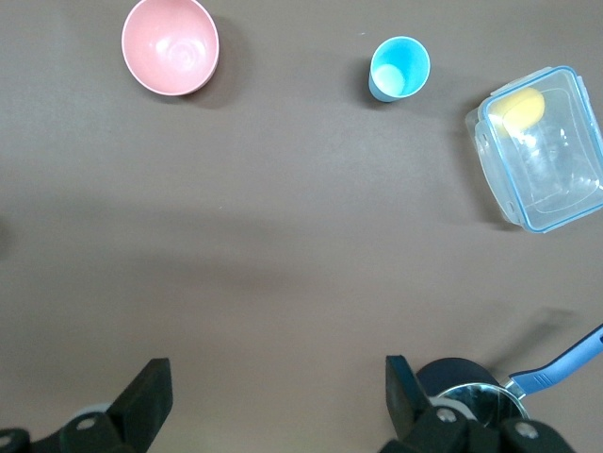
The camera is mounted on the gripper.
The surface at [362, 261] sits 59.0 cm from the camera.
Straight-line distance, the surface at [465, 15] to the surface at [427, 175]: 24.0 cm.
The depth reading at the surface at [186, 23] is 52.5 cm.
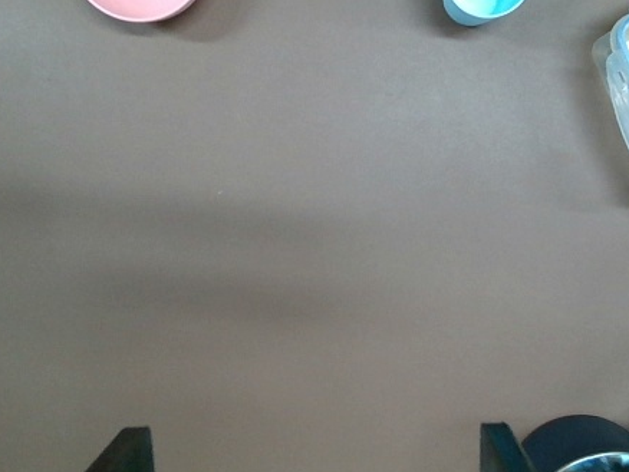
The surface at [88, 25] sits 57.4 cm from the camera.
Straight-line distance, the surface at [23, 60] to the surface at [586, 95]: 57.5 cm.
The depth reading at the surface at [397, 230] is 57.8 cm.
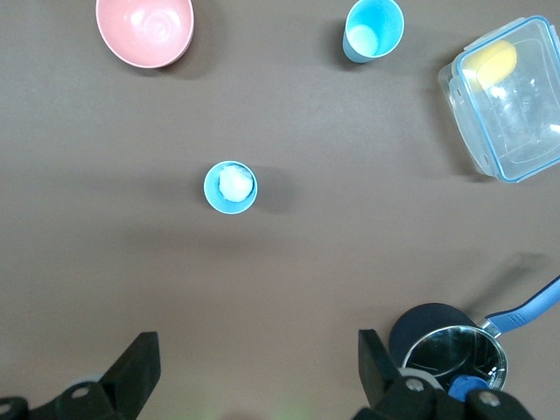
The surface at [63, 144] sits 55.2 cm from the camera.
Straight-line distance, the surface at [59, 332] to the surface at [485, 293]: 78.4 cm.
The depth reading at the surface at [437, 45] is 52.1 cm.
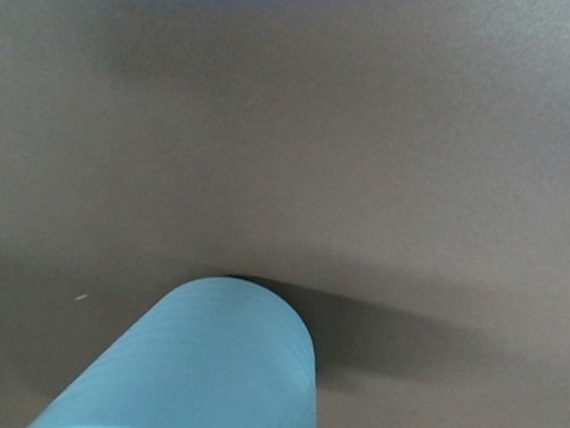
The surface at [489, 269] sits 17.0 cm from the camera.
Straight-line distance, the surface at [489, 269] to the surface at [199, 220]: 8.9 cm.
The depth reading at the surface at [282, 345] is 16.5 cm.
